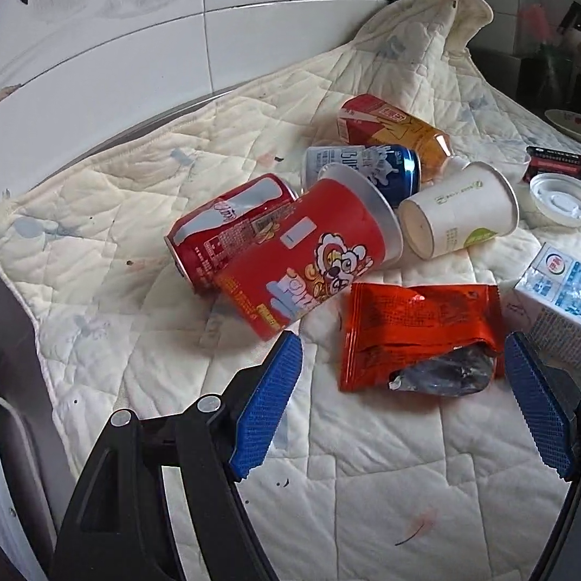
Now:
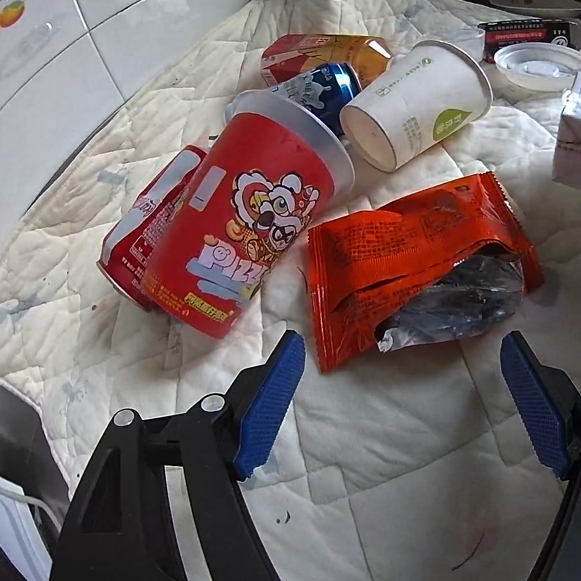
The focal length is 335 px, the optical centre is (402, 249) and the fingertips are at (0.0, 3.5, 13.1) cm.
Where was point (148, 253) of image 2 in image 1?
[218, 252]
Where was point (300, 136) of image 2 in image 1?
[374, 218]
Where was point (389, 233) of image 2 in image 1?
[414, 310]
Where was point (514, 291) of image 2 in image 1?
[486, 375]
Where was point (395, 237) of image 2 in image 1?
[417, 314]
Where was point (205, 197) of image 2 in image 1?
[294, 239]
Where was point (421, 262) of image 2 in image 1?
[432, 339]
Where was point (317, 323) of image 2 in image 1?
[345, 356]
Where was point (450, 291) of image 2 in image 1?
[444, 363]
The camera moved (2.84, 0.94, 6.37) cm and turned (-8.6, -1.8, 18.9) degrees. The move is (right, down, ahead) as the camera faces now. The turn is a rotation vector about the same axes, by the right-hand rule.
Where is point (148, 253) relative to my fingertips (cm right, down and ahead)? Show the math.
In image 1: (218, 252)
Lens distortion: too large to triangulate
Estimated depth ≈ 16.0 cm
Right of the camera ≈ -15.4 cm
Down from the camera ≈ 0.2 cm
From the fingertips = (right, down, depth) − fingertips = (-15.4, 0.2, 16.0) − (0.0, 3.5, 13.1) = (-15.4, -3.3, 2.9) cm
Would the fingertips close on that exact spot? no
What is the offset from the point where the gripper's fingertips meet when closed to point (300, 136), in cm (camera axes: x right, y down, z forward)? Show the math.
In image 1: (374, 218)
Lens distortion: too large to triangulate
Estimated depth ≈ 15.2 cm
Right of the camera ≈ -5.0 cm
Down from the camera ≈ -5.6 cm
From the fingertips = (right, down, depth) − fingertips = (-5.0, -5.6, 15.2) − (0.0, 3.5, 13.1) = (-5.0, -9.1, 2.1) cm
Would the fingertips close on that exact spot? no
